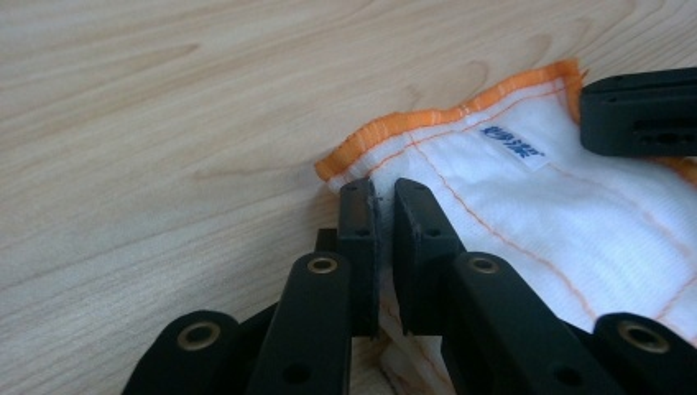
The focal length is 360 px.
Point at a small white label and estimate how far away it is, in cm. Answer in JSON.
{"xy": [516, 145], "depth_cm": 13.1}
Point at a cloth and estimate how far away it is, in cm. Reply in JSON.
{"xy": [584, 216], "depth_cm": 10.2}
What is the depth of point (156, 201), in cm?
11.8
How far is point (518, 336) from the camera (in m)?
0.053
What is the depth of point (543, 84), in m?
0.153
